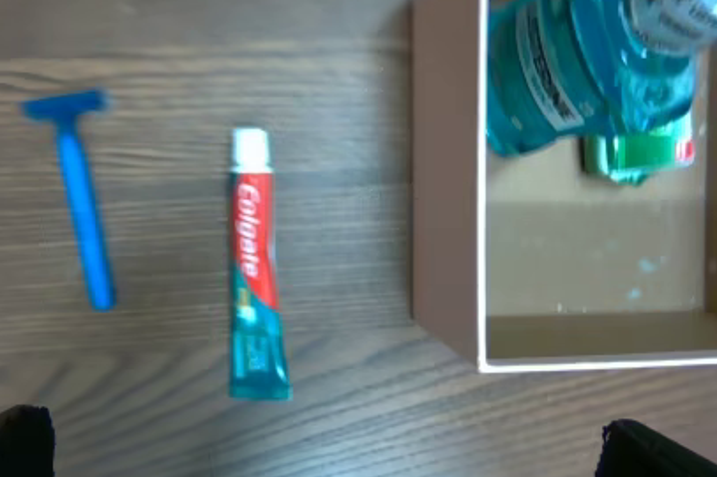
In this image, is the mouthwash bottle less than 80 millimeters from the tips of the fingers? Write 1 for yes and 0 for no.
0
